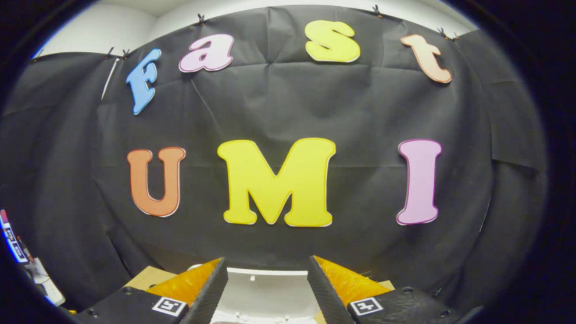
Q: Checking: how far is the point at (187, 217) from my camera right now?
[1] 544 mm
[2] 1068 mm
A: [1]
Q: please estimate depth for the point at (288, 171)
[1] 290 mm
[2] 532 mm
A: [2]
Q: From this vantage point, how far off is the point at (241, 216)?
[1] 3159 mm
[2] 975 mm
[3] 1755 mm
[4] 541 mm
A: [4]
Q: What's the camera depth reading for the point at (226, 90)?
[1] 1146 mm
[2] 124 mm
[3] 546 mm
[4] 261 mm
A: [3]
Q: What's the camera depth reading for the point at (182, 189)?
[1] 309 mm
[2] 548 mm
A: [2]
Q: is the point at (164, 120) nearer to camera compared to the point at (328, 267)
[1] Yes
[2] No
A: [2]
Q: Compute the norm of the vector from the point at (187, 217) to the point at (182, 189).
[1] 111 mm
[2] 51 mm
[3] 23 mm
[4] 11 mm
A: [1]
